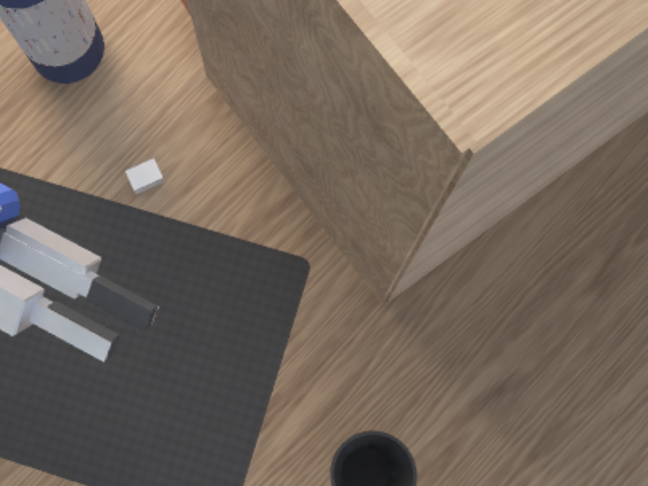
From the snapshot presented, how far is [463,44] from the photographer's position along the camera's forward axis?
1.406ft

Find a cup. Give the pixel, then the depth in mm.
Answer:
(373, 475), 782 mm

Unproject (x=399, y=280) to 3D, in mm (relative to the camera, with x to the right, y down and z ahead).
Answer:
(61, 31, 718)

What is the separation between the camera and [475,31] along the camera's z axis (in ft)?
1.411

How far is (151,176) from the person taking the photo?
83.4 centimetres

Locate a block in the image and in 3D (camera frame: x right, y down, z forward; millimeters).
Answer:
(145,176), at (-172, -64, 833)

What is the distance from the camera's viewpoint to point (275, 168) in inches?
33.53

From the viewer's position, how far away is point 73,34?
79.3 cm

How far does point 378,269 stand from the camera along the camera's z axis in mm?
738

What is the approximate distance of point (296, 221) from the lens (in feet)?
2.755

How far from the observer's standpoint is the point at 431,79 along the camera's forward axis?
42.4 centimetres
